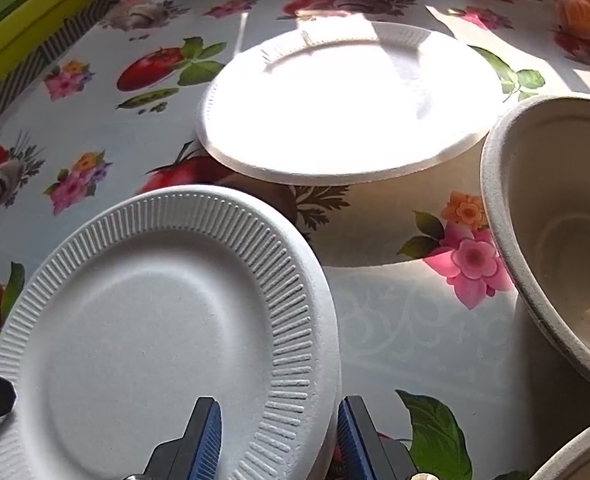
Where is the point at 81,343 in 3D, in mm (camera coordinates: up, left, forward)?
(-45, 100, 161)

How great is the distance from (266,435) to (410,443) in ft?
0.167

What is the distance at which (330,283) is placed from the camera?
16.1 centimetres

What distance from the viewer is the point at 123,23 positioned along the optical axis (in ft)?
1.245

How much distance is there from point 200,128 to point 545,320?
0.193 m

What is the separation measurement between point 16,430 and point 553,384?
0.767 ft

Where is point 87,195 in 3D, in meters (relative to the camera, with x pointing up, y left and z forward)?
(0.033, 0.133, 0.231)

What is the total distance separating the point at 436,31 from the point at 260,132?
0.577 ft

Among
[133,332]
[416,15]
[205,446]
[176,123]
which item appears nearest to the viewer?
[205,446]

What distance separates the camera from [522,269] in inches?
3.78

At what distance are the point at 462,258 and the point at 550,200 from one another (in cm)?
5.0

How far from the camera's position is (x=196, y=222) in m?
0.166

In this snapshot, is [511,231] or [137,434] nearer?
[511,231]

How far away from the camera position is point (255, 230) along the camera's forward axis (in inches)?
5.94

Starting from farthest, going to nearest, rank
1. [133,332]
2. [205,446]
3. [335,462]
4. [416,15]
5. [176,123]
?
[416,15] → [176,123] → [133,332] → [335,462] → [205,446]

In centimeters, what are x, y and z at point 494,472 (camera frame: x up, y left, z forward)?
(-7.7, -7.2, 10.7)

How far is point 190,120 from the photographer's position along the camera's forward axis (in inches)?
9.79

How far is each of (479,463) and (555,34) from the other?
13.78 inches

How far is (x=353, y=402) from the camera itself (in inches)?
4.31

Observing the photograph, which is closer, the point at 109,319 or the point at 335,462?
the point at 335,462

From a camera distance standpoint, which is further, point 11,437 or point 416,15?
point 416,15

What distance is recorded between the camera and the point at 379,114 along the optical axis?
0.217m

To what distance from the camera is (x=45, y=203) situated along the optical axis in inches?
9.48
